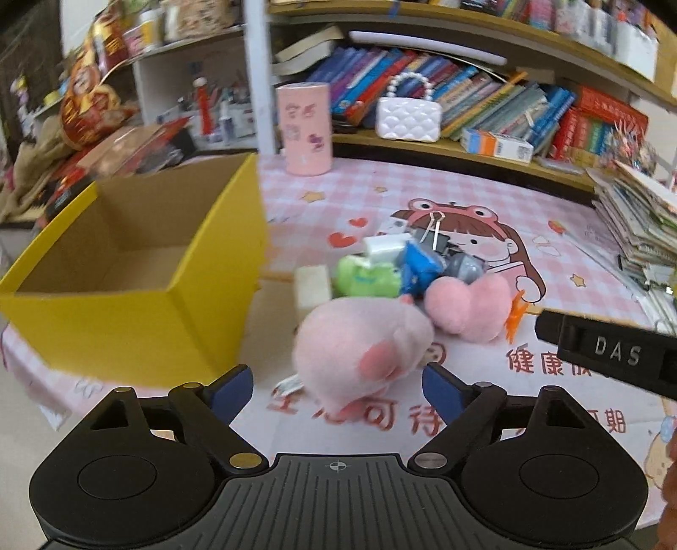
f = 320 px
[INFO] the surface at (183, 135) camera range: 0.647 m
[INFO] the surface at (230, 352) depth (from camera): 0.243 m
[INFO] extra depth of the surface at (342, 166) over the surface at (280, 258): 0.200 m
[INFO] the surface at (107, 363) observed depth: 0.214 m
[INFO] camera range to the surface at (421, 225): 0.417 m
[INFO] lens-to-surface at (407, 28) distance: 0.474 m
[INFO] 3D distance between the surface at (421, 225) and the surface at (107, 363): 0.402 m
